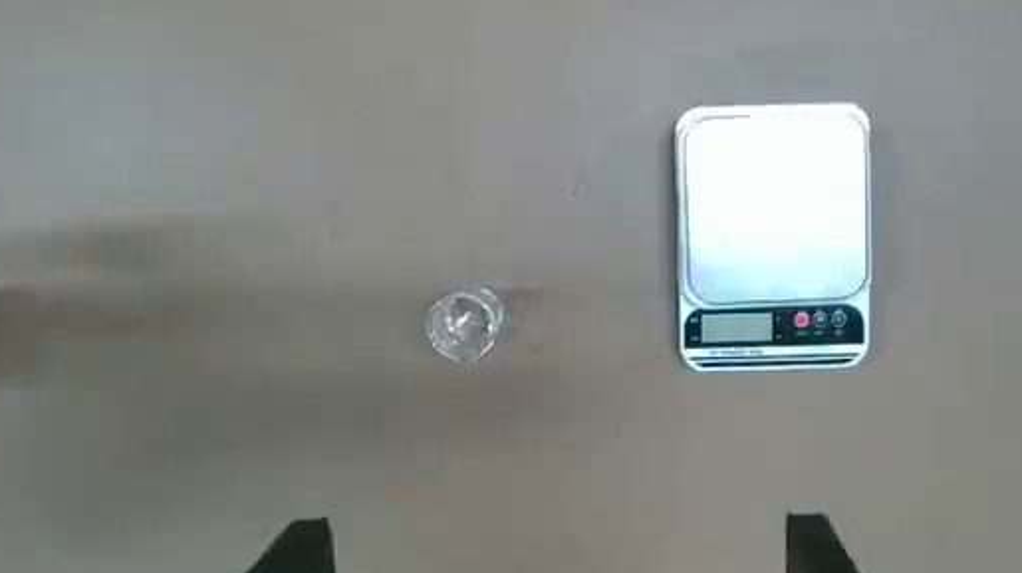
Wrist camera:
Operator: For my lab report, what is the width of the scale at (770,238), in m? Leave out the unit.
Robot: 0.143
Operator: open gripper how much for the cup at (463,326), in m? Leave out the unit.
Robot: 0.062
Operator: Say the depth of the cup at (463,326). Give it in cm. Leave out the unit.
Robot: 61.7
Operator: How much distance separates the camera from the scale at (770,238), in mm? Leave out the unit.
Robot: 574
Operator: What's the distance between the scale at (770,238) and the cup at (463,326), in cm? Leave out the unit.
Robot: 25.1
